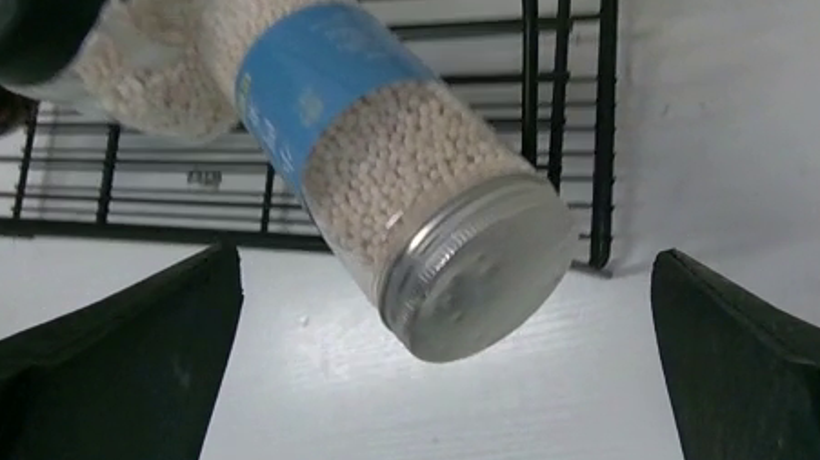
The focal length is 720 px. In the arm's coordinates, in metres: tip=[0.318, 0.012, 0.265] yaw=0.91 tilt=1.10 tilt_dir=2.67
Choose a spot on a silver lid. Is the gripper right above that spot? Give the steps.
Silver lid: at (488, 259)
Going straight down, the gripper lands at: (496, 273)
Offset right in the image: about -0.001 m
Offset up in the image: about 0.003 m
Image right, in the arm's axes = (cos(yaw), sin(yaw)) = (cos(0.91), sin(0.91)) = (0.614, 0.790)
Image up, in the arm's axes = (-sin(yaw), cos(yaw)) = (-0.790, 0.614)
Move = offset right * image right + offset up * image up = -0.001 * (0.614, 0.790) + 0.003 * (-0.790, 0.614) = (-0.003, 0.001) m
New position = tip + move = (0.318, 0.012) + (-0.003, 0.001) = (0.315, 0.013) m
Length of the move = sqrt((-0.003)^2 + 0.001^2) = 0.003 m
Lined up (within 0.02 m)? 0.003 < 0.02, so yes
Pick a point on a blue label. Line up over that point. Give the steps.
Blue label: at (328, 55)
Going straight down, the gripper lands at: (496, 273)
Offset right in the image: about -0.053 m
Offset up in the image: about 0.065 m
Image right, in the arm's axes = (cos(yaw), sin(yaw)) = (cos(0.91), sin(0.91)) = (0.614, 0.790)
Image up, in the arm's axes = (-sin(yaw), cos(yaw)) = (-0.790, 0.614)
Move = offset right * image right + offset up * image up = -0.053 * (0.614, 0.790) + 0.065 * (-0.790, 0.614) = (-0.084, -0.002) m
New position = tip + move = (0.318, 0.012) + (-0.084, -0.002) = (0.234, 0.010) m
Length of the move = sqrt((-0.084)^2 + (-0.002)^2) = 0.084 m
Lined up to begin with (within 0.02 m)? 0.084 >= 0.02, so no
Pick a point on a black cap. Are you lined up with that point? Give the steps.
Black cap: at (11, 22)
Going straight down, the gripper lands at: (496, 273)
Offset right in the image: about -0.135 m
Offset up in the image: about 0.072 m
Image right, in the arm's axes = (cos(yaw), sin(yaw)) = (cos(0.91), sin(0.91)) = (0.614, 0.790)
Image up, in the arm's axes = (-sin(yaw), cos(yaw)) = (-0.790, 0.614)
Move = offset right * image right + offset up * image up = -0.135 * (0.614, 0.790) + 0.072 * (-0.790, 0.614) = (-0.140, -0.062) m
New position = tip + move = (0.318, 0.012) + (-0.140, -0.062) = (0.178, -0.050) m
Length of the move = sqrt((-0.140)^2 + (-0.062)^2) = 0.153 m
Lined up (within 0.02 m)? 0.153 >= 0.02, so no
